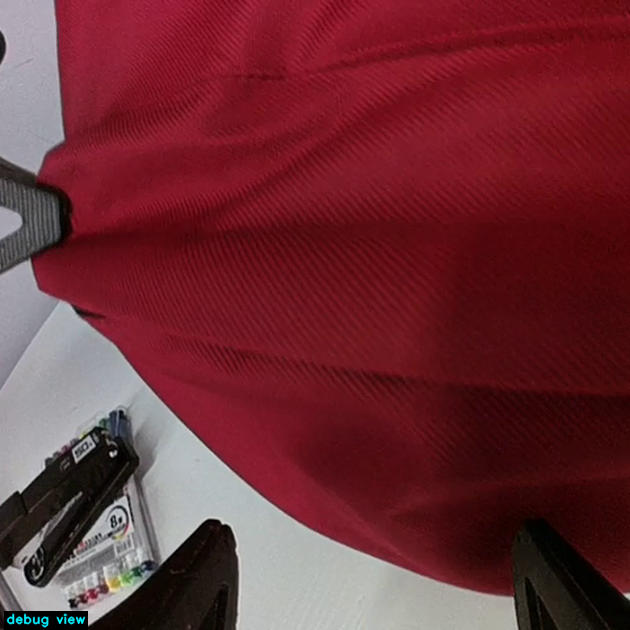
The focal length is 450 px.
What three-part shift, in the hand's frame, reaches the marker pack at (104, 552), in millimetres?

202 mm to the left, 176 mm down and 89 mm forward, relative to the hand.

